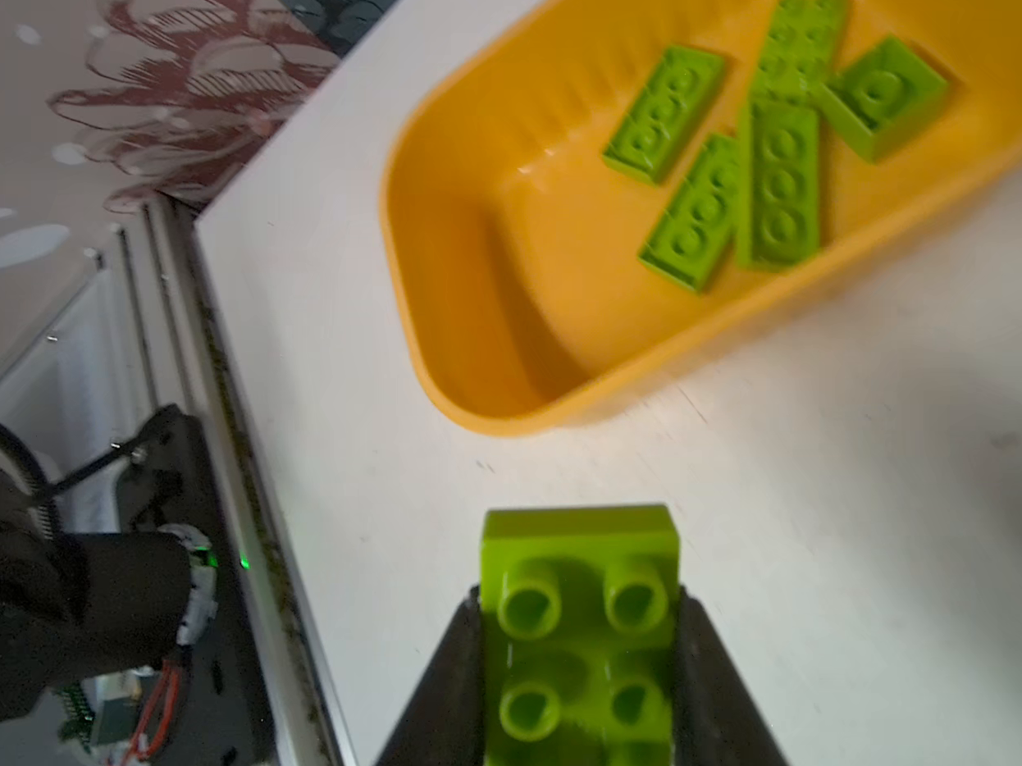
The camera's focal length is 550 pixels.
What's the real length of the green lego at x=645, y=146, longest dimension? In inches, please. Reply in plain English.
Answer: Approximately 2.7 inches.
Tell me how far into the scene the green lego at x=645, y=146 sits, measured from the camera. In inches, please. Reply in plain English.
Answer: I'd say 10.4 inches.
How far into the scene is the mustard yellow plastic tub, counting from the camera? In inches, please. Reply in plain English.
Answer: Looks like 10.6 inches.
Please determine how far apart the mustard yellow plastic tub at x=541, y=324 and the green lego at x=645, y=146 are. In inches, please. Reply in plain English.
Answer: Looks like 3.7 inches.
